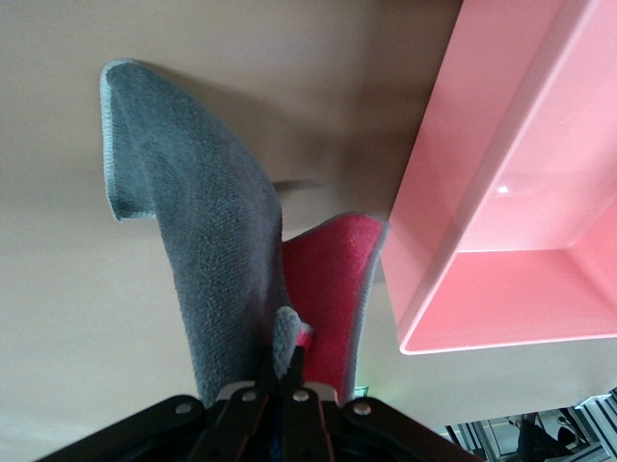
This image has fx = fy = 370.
Compare the depth of the cloth at pixel (x=207, y=250) and the spot at (x=249, y=78). Which is farther?
The spot at (x=249, y=78)

Could you estimate how far the spot at (x=448, y=256) is from the camera? [centimetres] Don't use digits.
Twenty-two centimetres

Depth of the spot at (x=269, y=284) from the viewer? [centimetres] Don't use digits.
Seventeen centimetres

Do you think the spot at (x=89, y=111) or the spot at (x=350, y=320) is closer to the camera?
The spot at (x=350, y=320)

How far does the spot at (x=138, y=116) lie from the point of view of this shot? [centimetres] Don't use digits.
Twenty centimetres

Checking: how far is the spot at (x=460, y=143) from my camera right now? [centimetres] Don't use digits.
Twenty-one centimetres

